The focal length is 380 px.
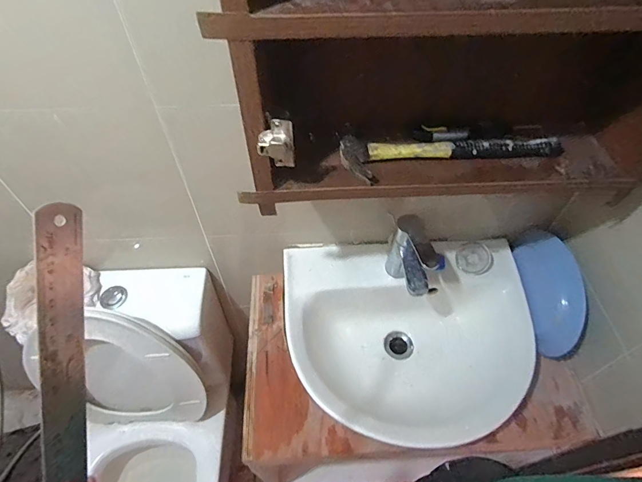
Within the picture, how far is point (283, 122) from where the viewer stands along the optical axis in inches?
16.04

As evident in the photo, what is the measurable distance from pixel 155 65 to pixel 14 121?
0.277 meters

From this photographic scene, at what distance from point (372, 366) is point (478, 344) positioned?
0.721ft

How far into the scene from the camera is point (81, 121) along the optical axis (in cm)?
65.4

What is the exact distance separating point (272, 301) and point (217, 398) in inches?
12.04

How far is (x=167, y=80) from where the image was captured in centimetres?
52.0

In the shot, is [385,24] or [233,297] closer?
[385,24]

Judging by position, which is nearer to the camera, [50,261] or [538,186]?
[50,261]

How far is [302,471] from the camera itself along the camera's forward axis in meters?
1.055

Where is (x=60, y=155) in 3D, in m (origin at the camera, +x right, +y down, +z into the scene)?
(-0.454, -0.149, 0.671)

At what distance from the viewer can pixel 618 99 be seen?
1.661 ft

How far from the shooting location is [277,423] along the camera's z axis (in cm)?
68.1

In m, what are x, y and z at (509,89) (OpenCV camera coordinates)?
(0.295, -0.237, 0.600)

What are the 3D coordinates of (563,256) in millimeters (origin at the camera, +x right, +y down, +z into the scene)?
(439, 28, 695)

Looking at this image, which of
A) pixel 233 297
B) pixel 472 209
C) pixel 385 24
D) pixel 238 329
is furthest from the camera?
pixel 238 329

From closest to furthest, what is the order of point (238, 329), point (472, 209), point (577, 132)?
point (577, 132) → point (472, 209) → point (238, 329)

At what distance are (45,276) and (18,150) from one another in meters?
0.573

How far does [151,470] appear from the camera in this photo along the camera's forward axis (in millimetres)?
1072

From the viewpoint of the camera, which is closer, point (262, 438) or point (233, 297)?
point (262, 438)

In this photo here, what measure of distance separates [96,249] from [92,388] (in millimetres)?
306

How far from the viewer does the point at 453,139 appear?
519 mm

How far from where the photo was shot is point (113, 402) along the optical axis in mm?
884

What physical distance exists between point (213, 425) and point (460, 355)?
61.2cm
